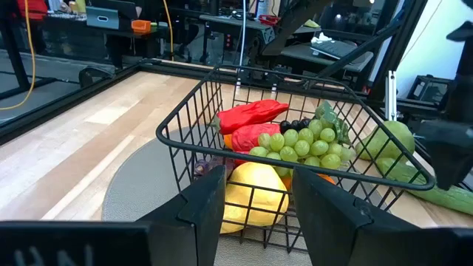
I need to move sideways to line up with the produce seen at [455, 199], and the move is 30.1 cm to the right.
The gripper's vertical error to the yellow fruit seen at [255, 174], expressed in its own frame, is 7.4 cm down.
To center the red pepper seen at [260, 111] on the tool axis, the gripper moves 2.3 cm to the right and 3.7 cm down.
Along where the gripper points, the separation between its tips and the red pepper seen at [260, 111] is 26.6 cm.
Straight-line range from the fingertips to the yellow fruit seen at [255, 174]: 15.4 cm.
